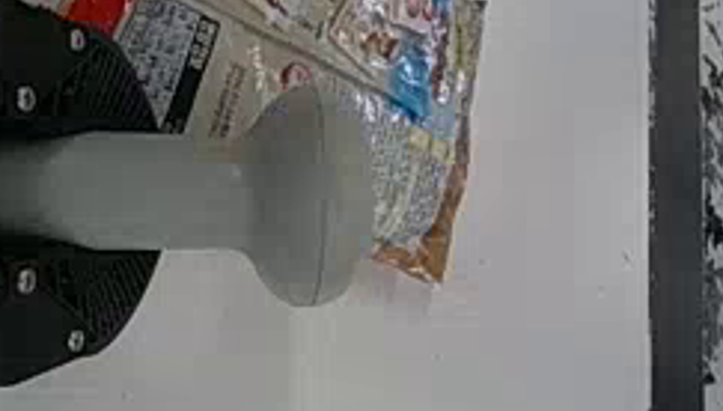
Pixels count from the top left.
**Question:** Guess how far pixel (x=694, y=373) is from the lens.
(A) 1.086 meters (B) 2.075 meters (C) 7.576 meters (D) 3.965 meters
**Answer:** B

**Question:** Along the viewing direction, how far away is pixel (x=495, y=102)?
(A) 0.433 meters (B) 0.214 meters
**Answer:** A

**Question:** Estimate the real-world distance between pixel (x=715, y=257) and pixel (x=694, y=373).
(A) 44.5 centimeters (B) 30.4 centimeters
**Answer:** A

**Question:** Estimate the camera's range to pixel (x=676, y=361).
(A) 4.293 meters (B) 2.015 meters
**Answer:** B

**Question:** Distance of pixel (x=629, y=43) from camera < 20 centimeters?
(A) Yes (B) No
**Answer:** B

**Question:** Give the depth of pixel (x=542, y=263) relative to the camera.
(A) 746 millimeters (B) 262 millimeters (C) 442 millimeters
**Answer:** C

